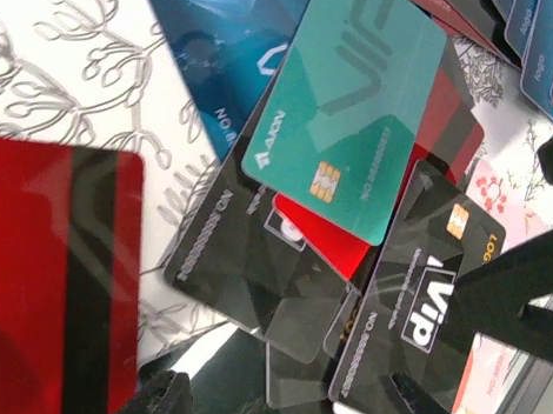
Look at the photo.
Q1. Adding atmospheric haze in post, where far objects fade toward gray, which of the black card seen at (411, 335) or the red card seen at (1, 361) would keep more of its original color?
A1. the red card

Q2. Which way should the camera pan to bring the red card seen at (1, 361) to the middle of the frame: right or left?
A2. left

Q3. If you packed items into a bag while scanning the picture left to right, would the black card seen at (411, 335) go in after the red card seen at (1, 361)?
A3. yes

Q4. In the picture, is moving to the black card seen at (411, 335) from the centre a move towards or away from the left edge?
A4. away from

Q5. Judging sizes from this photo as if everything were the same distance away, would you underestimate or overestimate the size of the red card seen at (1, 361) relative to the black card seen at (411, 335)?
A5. overestimate

